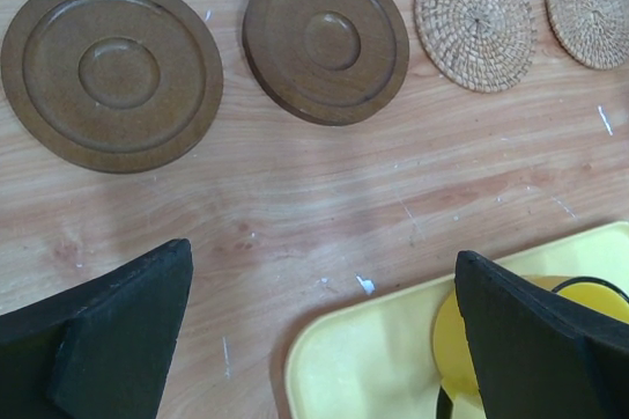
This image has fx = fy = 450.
Prompt: Please report the left/right offset of the dark coaster at pixel [112, 65] from the gripper. Use m.
Response: left by 0.117

Prompt: side-to-side offset of the woven coaster at pixel [472, 9] from fingertips
Use m.
Response: right by 0.105

Prompt: how much further does the gripper need to advance to be level with the dark coaster at pixel [112, 65]
Use m.
Response: 0.128

Prompt: After going 0.5 meters forward, am I still short of the woven coaster at pixel [472, 9]?
Response: Nope

